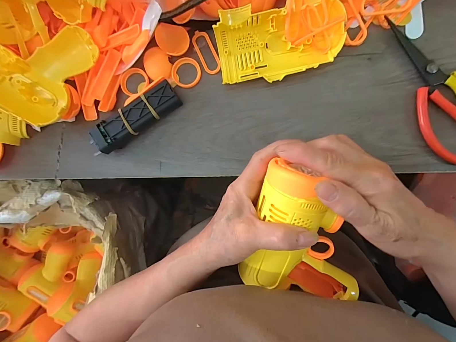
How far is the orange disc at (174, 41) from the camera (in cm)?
27.1
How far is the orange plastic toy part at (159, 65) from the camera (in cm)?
27.7
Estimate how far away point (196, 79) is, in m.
0.28
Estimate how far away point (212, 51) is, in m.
0.27
